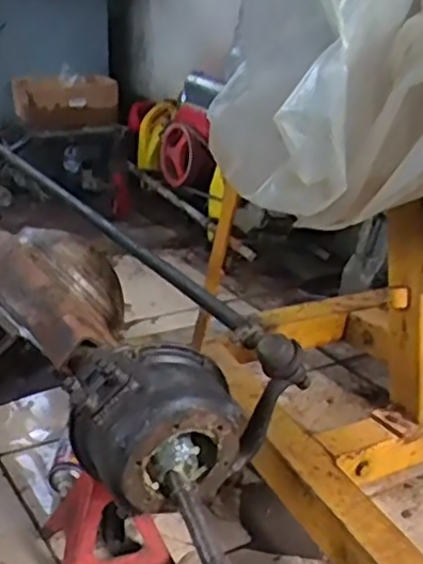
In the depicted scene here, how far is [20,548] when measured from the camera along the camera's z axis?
1.028 meters

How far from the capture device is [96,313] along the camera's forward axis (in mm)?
1039

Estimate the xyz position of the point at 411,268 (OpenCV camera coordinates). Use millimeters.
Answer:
(290, -14, 1065)

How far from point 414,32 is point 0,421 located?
1008mm

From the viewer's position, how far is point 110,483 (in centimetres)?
75.2

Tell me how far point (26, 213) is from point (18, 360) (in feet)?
4.799

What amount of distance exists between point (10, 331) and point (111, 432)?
322 mm

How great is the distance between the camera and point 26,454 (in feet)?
4.152

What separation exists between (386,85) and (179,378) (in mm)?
370

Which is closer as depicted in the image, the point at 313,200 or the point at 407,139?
the point at 407,139

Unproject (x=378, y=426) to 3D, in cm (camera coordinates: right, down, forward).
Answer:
(26.5, 23.1, 111.2)

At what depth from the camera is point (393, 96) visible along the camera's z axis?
786 millimetres

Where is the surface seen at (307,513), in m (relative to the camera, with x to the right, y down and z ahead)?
(0.135, 0.324, 0.960)

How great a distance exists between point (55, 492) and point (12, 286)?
38.4 centimetres

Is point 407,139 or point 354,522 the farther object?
point 354,522

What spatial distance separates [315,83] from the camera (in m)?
0.786

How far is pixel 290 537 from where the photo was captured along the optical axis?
1.125m

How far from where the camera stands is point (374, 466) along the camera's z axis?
1.077 meters

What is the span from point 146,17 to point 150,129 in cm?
39.1

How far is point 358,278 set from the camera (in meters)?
1.821
